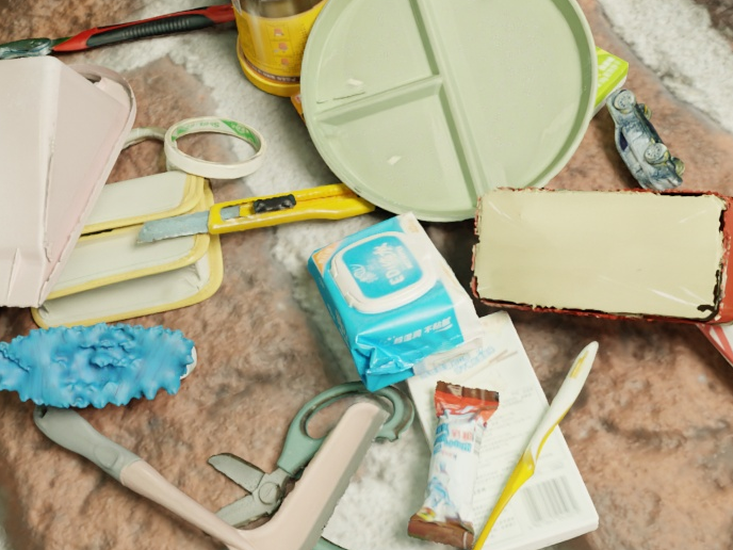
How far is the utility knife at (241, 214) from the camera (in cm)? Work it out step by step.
Opposite edges: (139, 231), (368, 202)
Physical size parallel to the image plane: about 18.0 cm
Size in pixels = sqrt((368 - 139)^2 + (231 - 202)^2) = 231 px
Focal length: about 980 px
Distance = focal length * physical size / size in pixels = 980 * 18.0 / 231 = 76.4 cm
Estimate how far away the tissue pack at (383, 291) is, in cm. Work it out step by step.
Opposite edges: (354, 233), (421, 372)
Physical size parallel to the image plane: about 11.0 cm
Size in pixels = sqrt((421 - 354)^2 + (372 - 233)^2) = 154 px
Distance = focal length * physical size / size in pixels = 980 * 11.0 / 154 = 70.0 cm
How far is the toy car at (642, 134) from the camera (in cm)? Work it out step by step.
Opposite edges: (611, 94), (673, 188)
Physical size parallel to the image plane: about 8.7 cm
Size in pixels = sqrt((673 - 611)^2 + (188 - 94)^2) = 113 px
Distance = focal length * physical size / size in pixels = 980 * 8.7 / 113 = 75.5 cm
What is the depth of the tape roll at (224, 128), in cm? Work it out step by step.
Opposite edges: (163, 148), (266, 148)
Physical size parallel to the image plane: about 8.7 cm
Size in pixels = 266 - 163 = 103 px
Distance = focal length * physical size / size in pixels = 980 * 8.7 / 103 = 82.8 cm
